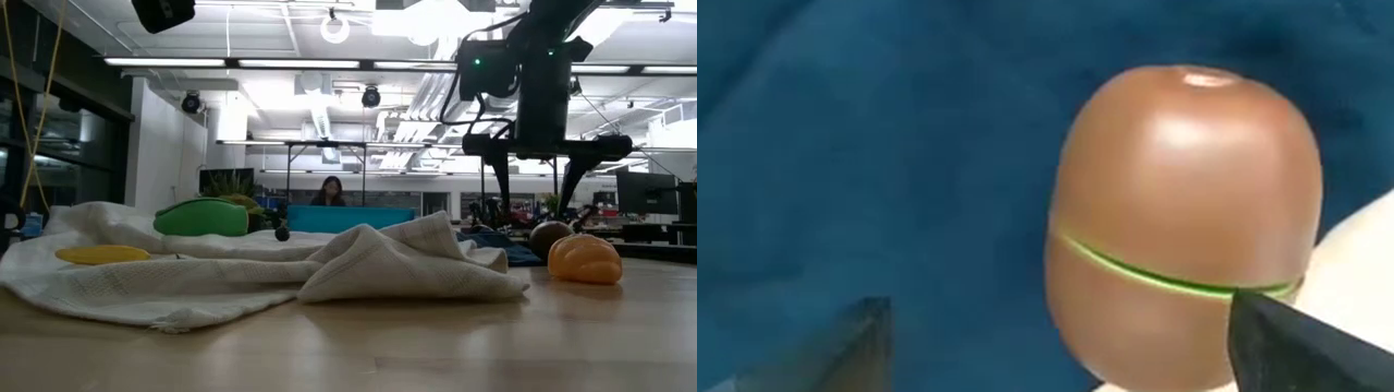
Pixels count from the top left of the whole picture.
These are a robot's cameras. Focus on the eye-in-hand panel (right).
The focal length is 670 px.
Is the navy cloth at (851, 82) within a radius of 4 centimetres around the gripper fingertips? (Y/N)

N

